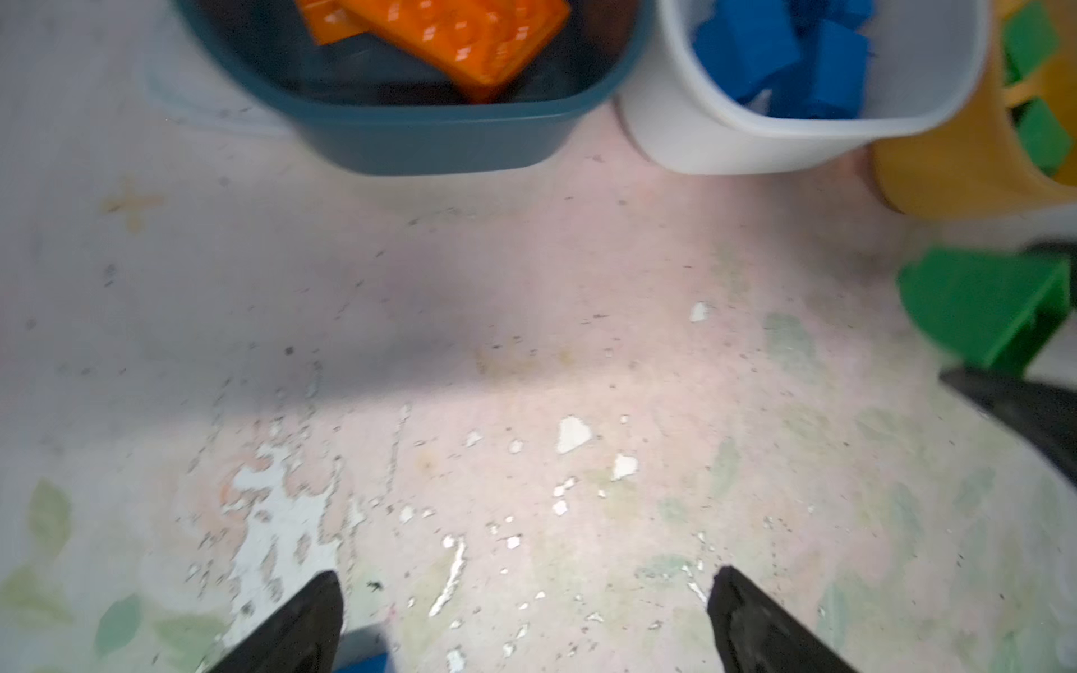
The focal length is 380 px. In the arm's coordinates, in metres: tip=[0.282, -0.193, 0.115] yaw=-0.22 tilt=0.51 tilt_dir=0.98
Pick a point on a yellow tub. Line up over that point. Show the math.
Yellow tub: pixel (959, 171)
Going straight down, the gripper lands at: (481, 468)
Offset right in the image ≈ 0.252 m
Offset up in the image ≈ 0.148 m
Image right, in the arm's axes = (cos(yaw), sin(yaw)) = (cos(-0.22), sin(-0.22)) = (0.976, -0.218)
Image up, in the arm's axes = (-sin(yaw), cos(yaw)) = (0.218, 0.976)
Move = offset right · image right + offset up · image up = 0.252 · (0.976, -0.218) + 0.148 · (0.218, 0.976) = (0.278, 0.090) m
New position = tip + move = (0.282, -0.193) + (0.278, 0.090) = (0.560, -0.103) m
Length of the move = √(0.278² + 0.090²) = 0.292 m
Lined up before moving (within 0.02 m)? 0.292 ≥ 0.02, so no
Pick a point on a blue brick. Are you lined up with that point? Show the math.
Blue brick: pixel (820, 87)
Going straight down, the gripper lands at: (481, 468)
Offset right in the image ≈ 0.167 m
Offset up in the image ≈ 0.181 m
Image right, in the arm's axes = (cos(yaw), sin(yaw)) = (cos(-0.22), sin(-0.22)) = (0.976, -0.218)
Image up, in the arm's axes = (-sin(yaw), cos(yaw)) = (0.218, 0.976)
Move = offset right · image right + offset up · image up = 0.167 · (0.976, -0.218) + 0.181 · (0.218, 0.976) = (0.202, 0.140) m
New position = tip + move = (0.282, -0.193) + (0.202, 0.140) = (0.484, -0.053) m
Length of the move = √(0.202² + 0.140²) = 0.246 m
Lined up (within 0.02 m)? 0.246 ≥ 0.02, so no
